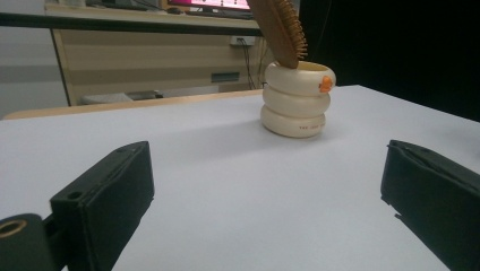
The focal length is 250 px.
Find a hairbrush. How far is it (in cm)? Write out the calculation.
Position in the image: (275, 16)
Endpoints: (265, 37), (297, 21)
Size in the image = sqrt((297 - 265)**2 + (37 - 21)**2) = 36 px
Actual size ~ 4.5 cm
Depth = focal length * actual size / size in the image = 250 * 4.5 / 36 = 31.2 cm
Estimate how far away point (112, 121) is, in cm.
36.3
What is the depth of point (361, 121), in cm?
45.5
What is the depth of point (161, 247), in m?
0.180
